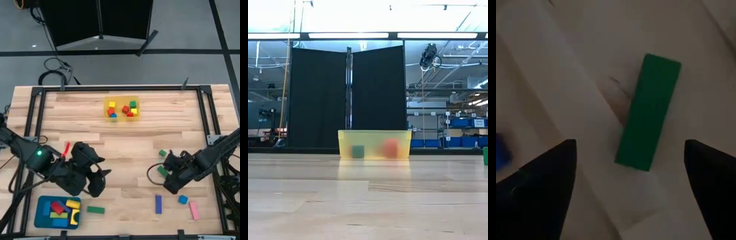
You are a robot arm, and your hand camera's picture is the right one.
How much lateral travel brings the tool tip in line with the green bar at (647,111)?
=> right by 1.4 centimetres
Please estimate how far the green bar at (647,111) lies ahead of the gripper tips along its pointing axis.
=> 5.0 centimetres
